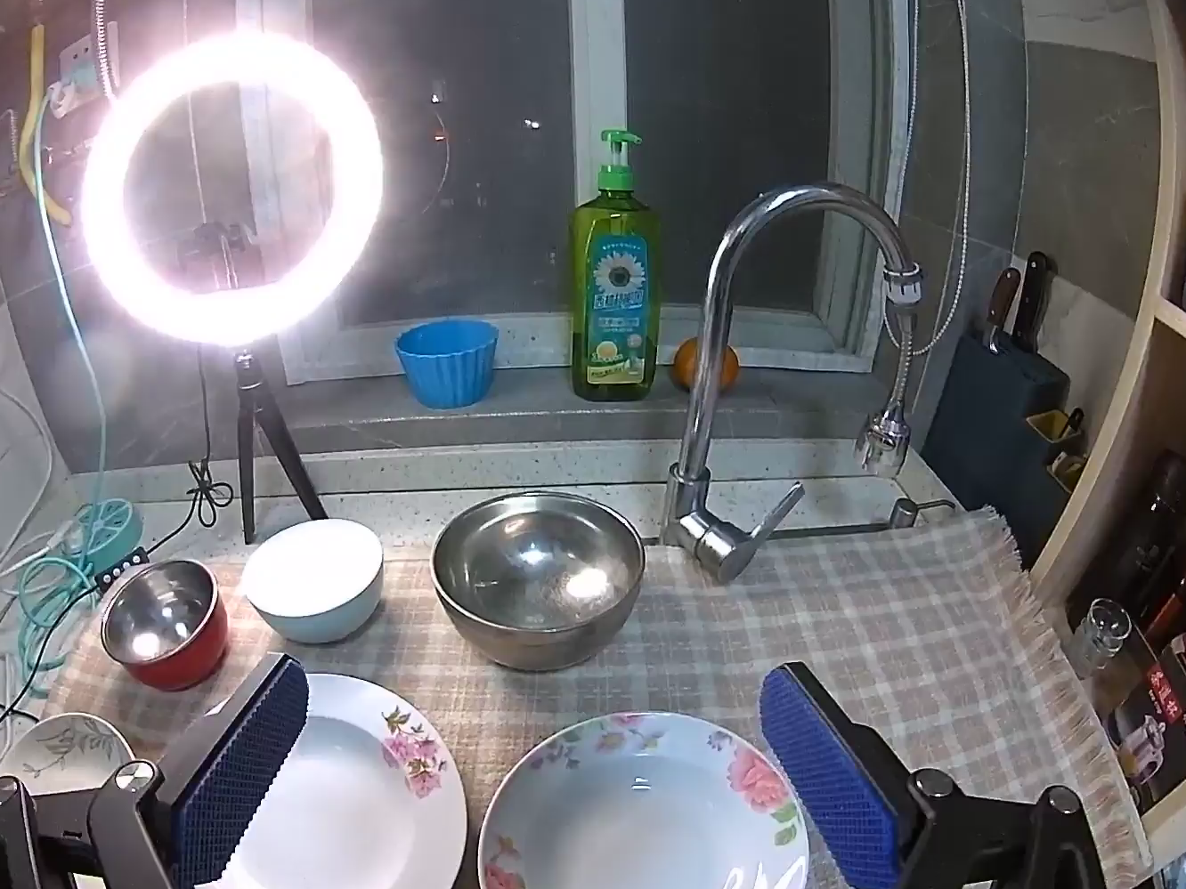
the steel bowl at 534,575 width across: 13.9 cm
shallower of the floral plate at 643,852 and the steel bowl at 534,575: the floral plate
